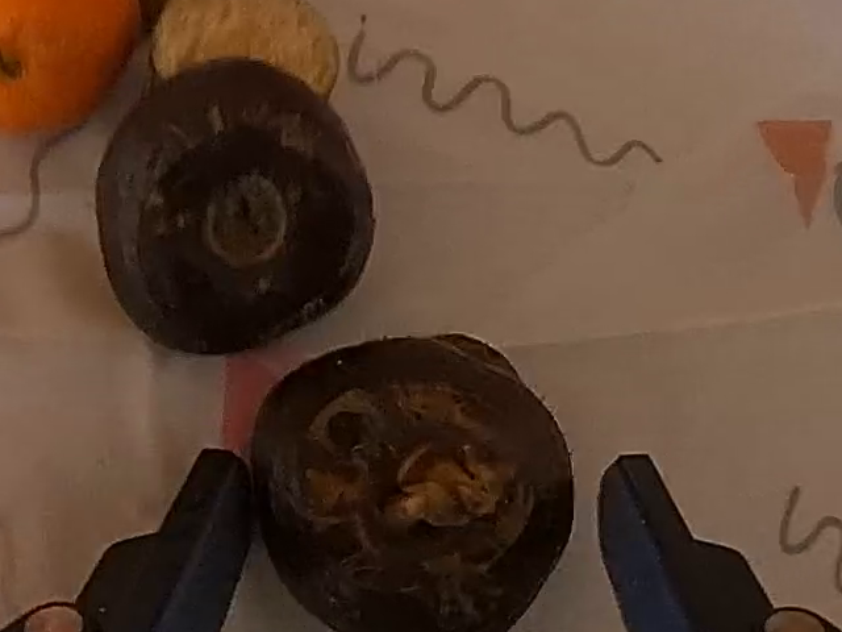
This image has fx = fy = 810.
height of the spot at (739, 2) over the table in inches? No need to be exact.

It's 0 in up.

